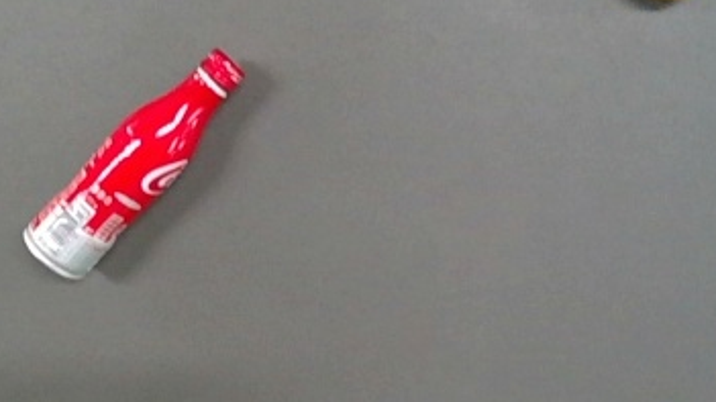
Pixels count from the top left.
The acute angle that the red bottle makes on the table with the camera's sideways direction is 47 deg.
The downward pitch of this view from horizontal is 86 deg.
